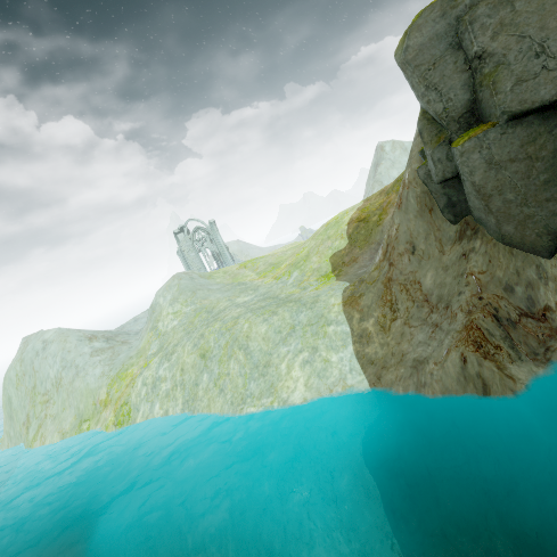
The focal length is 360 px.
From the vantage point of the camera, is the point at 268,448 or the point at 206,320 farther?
the point at 206,320

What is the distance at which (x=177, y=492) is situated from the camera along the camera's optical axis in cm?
1962

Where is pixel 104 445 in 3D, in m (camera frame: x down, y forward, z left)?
(11.69, 26.87, 12.13)

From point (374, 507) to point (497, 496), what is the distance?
14.2 feet

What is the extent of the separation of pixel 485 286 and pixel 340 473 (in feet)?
31.2

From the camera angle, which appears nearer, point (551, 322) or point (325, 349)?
point (551, 322)

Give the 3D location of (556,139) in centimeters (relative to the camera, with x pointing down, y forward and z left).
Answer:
(-483, 1190, -965)

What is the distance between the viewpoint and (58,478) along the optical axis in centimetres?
2786

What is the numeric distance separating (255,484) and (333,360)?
6.49 metres

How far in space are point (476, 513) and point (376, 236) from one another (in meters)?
17.7

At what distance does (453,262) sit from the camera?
1547cm

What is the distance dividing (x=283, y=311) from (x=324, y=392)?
6539 millimetres

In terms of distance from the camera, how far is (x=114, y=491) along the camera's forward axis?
2344 cm

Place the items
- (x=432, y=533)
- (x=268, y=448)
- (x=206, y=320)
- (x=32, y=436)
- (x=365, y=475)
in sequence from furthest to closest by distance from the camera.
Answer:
(x=32, y=436) → (x=206, y=320) → (x=268, y=448) → (x=365, y=475) → (x=432, y=533)

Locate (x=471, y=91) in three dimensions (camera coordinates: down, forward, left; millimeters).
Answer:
(-6847, 12673, -7061)

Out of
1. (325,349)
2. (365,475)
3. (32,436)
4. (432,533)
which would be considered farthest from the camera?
(32,436)

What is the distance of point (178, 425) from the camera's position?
23.6m

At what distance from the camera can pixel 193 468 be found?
20.1 metres

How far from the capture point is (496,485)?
39.4 feet

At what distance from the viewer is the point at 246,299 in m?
30.0

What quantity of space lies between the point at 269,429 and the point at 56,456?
21.3 m

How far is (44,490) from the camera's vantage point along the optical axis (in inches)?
1090

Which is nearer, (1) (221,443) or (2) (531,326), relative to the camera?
(2) (531,326)
